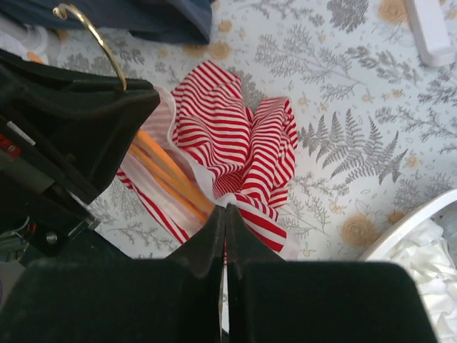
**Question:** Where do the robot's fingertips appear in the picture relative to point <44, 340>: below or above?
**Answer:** above

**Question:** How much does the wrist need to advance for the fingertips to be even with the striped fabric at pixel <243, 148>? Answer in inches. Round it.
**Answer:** 7

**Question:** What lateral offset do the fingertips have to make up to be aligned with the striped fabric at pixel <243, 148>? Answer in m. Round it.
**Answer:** right by 0.02

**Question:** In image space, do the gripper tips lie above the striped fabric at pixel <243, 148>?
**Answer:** no

